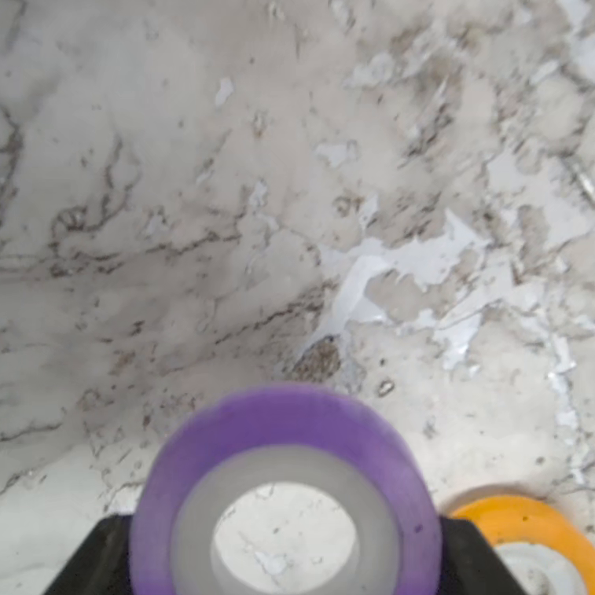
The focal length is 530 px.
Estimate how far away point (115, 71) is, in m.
0.125
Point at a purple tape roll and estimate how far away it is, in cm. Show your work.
Location: (268, 424)
Endpoints: (130, 538), (440, 538)
Apparent size = 440 - 130 = 310 px
Physical size ~ 4.6 cm
Depth = focal length * physical size / apparent size = 530 * 4.6 / 310 = 7.9 cm
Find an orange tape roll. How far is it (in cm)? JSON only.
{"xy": [530, 535], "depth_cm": 13.8}
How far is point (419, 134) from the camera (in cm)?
13.0
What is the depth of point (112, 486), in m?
0.138
